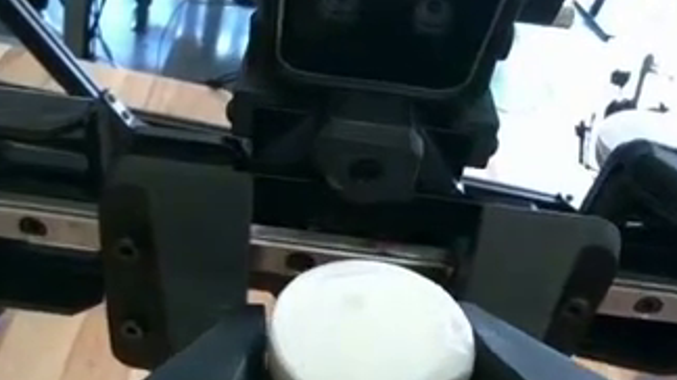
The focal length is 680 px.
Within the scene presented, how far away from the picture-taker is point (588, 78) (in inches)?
133.52

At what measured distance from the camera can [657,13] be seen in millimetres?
4681

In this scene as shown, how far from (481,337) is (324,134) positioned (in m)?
0.066

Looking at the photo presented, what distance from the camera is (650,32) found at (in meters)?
4.563

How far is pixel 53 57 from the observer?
57.9 centimetres

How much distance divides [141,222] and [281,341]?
57mm

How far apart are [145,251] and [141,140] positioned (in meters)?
0.025

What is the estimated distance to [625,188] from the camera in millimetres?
150

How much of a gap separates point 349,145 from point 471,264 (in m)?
0.036

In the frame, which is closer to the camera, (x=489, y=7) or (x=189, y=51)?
(x=489, y=7)

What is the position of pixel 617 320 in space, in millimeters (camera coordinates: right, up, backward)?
(70, -33, -173)

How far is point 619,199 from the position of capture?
0.500ft

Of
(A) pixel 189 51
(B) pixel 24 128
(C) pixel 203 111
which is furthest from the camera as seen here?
(A) pixel 189 51

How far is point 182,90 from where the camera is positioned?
76.8 centimetres

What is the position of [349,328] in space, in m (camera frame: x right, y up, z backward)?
(0.001, -0.018, -0.087)

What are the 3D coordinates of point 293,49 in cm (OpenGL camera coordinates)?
(-1.0, 3.0, -14.7)

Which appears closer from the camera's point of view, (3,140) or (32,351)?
(3,140)

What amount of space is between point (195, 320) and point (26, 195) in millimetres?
56

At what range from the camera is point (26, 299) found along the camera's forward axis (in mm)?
164

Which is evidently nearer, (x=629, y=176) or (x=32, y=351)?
(x=629, y=176)

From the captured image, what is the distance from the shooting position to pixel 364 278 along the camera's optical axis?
0.306ft

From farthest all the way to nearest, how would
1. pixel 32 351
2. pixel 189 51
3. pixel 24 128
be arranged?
1. pixel 189 51
2. pixel 32 351
3. pixel 24 128

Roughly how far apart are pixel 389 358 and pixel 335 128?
0.230 ft
